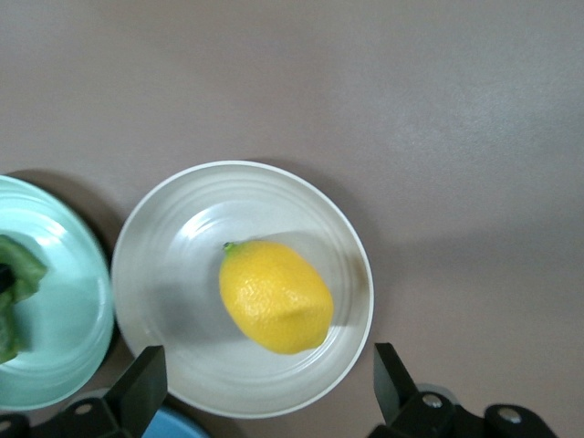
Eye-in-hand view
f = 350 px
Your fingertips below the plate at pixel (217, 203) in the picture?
Yes.
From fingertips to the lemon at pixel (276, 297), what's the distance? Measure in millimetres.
49 millimetres.
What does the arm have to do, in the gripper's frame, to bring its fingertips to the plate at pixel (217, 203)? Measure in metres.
Left by 0.046 metres, up by 0.061 metres and forward by 0.111 metres.
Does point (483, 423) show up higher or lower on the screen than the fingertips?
Lower.
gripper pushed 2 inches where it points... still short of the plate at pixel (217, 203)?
Yes.
